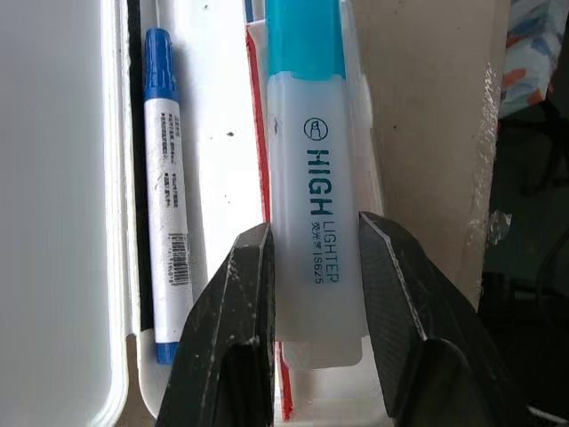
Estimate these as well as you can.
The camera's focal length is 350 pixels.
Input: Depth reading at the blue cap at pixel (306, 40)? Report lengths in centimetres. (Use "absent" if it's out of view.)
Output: Approximately 11.2 cm.
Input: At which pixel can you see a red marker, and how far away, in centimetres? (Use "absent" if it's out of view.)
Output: absent
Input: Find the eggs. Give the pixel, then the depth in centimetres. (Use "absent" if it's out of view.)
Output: absent
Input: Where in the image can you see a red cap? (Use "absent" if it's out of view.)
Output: absent
